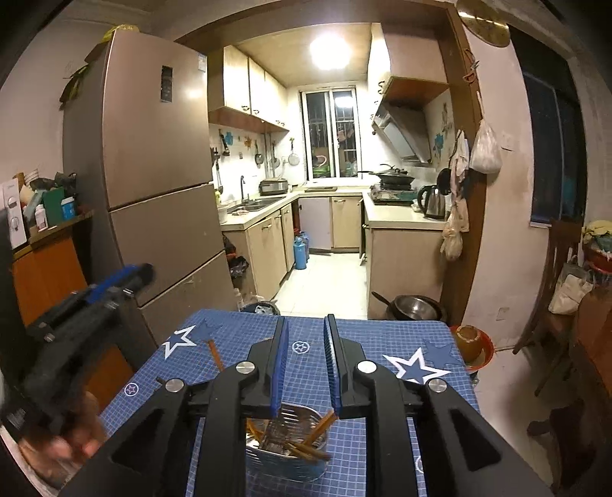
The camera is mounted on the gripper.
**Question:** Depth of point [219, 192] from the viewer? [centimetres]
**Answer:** 204.2 cm

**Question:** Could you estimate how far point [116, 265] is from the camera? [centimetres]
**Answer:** 63.0 cm

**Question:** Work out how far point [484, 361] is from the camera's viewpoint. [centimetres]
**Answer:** 90.2 cm

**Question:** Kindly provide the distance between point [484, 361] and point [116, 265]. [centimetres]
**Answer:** 172.7 cm

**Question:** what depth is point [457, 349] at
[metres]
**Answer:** 0.453 m

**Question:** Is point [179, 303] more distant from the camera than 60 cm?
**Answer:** yep

